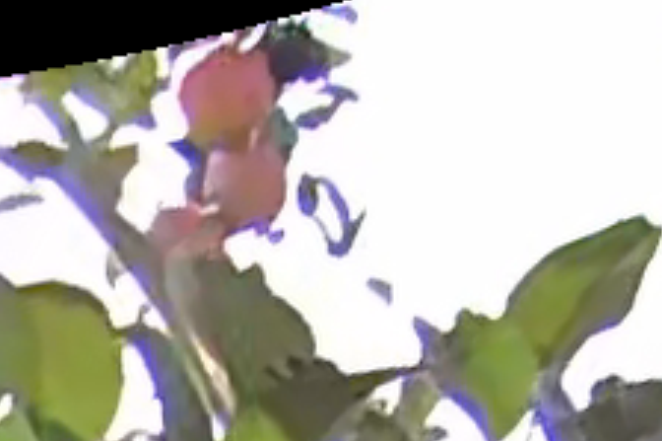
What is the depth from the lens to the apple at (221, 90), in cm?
139.0
